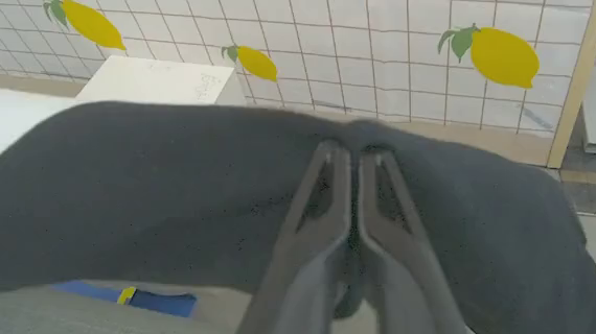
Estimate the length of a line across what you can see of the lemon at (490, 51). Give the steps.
True size: about 12.0 cm
Opposite edges: (448, 30), (535, 74)
Size in the image = sqrt((535 - 448)^2 + (74 - 30)^2) = 97 px
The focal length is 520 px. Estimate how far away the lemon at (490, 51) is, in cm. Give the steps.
Depth = focal length * true size / size in the image = 520 * 12.0 / 97 = 64.3 cm
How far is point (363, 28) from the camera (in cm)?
64.3
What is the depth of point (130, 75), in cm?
78.1
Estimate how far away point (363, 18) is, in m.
0.630
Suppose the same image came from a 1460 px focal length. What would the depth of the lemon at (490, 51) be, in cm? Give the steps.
Depth = focal length * true size / size in the image = 1460 * 12.0 / 97 = 180.6 cm
